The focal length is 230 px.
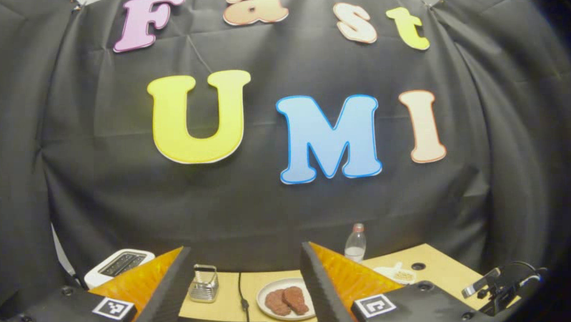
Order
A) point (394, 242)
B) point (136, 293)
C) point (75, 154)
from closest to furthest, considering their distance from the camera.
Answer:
point (136, 293) < point (75, 154) < point (394, 242)

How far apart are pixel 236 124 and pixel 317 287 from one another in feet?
1.947

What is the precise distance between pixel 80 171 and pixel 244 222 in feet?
2.065

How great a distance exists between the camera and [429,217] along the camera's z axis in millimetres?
798

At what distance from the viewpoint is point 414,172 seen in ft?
2.460

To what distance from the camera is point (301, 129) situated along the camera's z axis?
675 mm

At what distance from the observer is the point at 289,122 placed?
667mm

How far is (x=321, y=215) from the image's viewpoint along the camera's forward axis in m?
0.722

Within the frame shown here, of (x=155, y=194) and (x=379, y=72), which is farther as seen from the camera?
(x=379, y=72)

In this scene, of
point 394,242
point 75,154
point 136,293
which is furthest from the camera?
point 394,242

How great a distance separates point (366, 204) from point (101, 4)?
4.954 ft

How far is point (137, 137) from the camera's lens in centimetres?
59.2

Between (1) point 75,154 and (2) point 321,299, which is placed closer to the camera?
(2) point 321,299

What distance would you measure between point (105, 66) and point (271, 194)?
785mm

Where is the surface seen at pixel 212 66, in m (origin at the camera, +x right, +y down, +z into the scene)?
(-0.221, -0.342, 0.637)

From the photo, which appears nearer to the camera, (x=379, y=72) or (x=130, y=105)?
(x=130, y=105)

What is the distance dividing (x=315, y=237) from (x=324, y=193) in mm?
183

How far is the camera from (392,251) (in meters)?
0.800

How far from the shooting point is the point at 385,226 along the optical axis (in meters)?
0.768

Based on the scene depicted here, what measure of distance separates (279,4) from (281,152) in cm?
66.1

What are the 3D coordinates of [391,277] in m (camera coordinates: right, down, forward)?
(0.352, 0.409, 0.574)

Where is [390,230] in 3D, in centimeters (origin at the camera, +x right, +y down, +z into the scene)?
(41.4, 30.2, 77.6)

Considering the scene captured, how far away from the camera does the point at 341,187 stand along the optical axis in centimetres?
71.1
